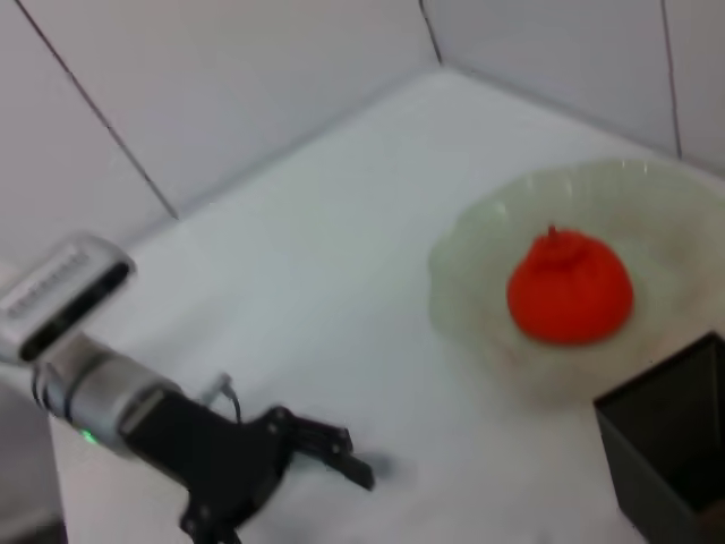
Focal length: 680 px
How broad is the orange near x=566, y=290 in m?
0.082
Order the fruit plate near x=476, y=266 and the orange near x=566, y=290 by distance to the camera: which is closest?
orange
